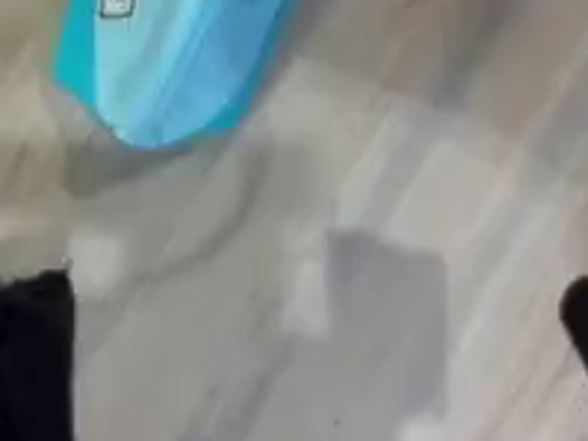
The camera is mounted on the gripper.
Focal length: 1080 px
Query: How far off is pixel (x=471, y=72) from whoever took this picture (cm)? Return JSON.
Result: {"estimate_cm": 45.2}
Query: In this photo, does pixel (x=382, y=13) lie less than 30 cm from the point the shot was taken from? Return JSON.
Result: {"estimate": false}
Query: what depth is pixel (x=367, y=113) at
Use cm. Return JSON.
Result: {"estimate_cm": 44.3}
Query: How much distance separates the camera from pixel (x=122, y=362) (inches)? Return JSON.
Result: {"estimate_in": 16.5}
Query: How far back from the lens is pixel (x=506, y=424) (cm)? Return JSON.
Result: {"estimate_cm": 44.9}
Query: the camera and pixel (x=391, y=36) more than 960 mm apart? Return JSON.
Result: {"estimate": false}
